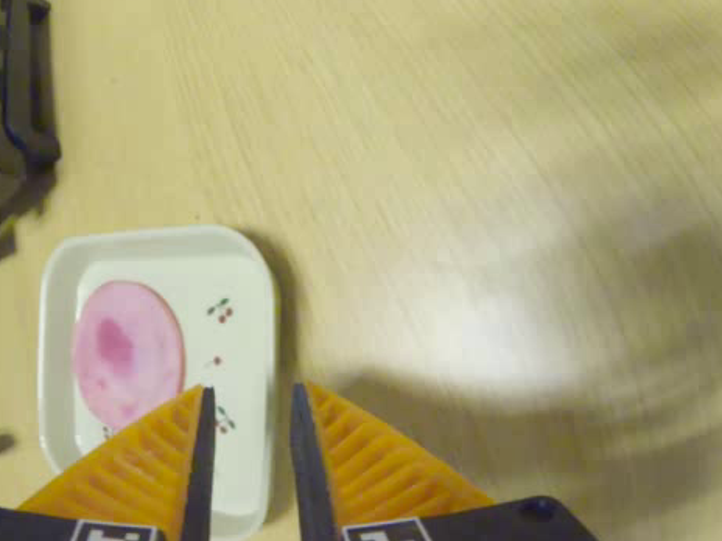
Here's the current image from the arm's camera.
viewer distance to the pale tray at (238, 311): 195 mm.
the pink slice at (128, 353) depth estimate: 210 mm.
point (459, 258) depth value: 165 mm.
